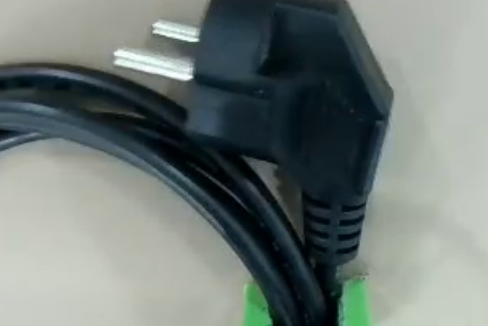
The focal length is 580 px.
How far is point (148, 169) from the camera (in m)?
0.12
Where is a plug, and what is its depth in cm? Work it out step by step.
Position in the image: (291, 93)
Endpoints: (237, 151), (361, 28)
Apparent size = sqrt((361 - 237)**2 + (151 - 28)**2) = 175 px
Actual size ~ 3.4 cm
Distance from the camera = focal length * actual size / apparent size = 580 * 3.4 / 175 = 11.3 cm
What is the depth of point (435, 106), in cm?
13.6
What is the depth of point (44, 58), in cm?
13.0
